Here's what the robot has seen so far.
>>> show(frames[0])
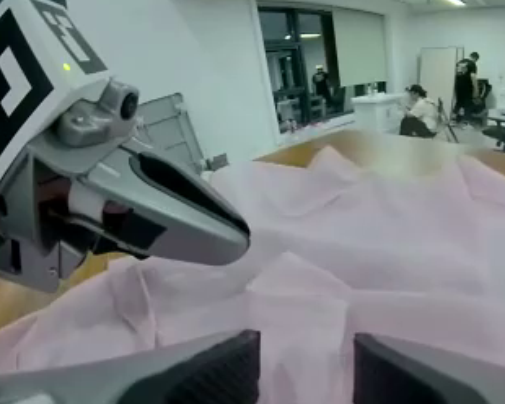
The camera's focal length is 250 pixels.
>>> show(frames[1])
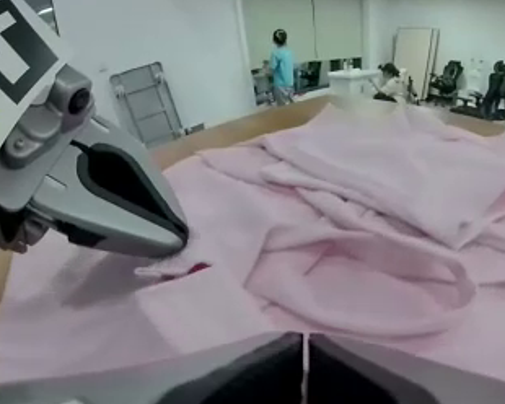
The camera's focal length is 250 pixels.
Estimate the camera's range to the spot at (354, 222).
0.18 meters
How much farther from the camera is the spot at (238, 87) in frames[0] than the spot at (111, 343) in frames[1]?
3.22 meters
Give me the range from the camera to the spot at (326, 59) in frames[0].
4.28 meters
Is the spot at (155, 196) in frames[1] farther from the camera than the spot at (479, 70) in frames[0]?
nope
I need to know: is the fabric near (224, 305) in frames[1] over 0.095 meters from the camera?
yep
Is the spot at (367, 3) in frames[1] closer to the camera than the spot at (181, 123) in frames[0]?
nope
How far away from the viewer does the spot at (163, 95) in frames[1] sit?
3.02 meters
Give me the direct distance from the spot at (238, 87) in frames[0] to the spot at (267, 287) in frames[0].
3.62 meters
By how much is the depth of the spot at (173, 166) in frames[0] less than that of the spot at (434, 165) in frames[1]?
0.07 meters
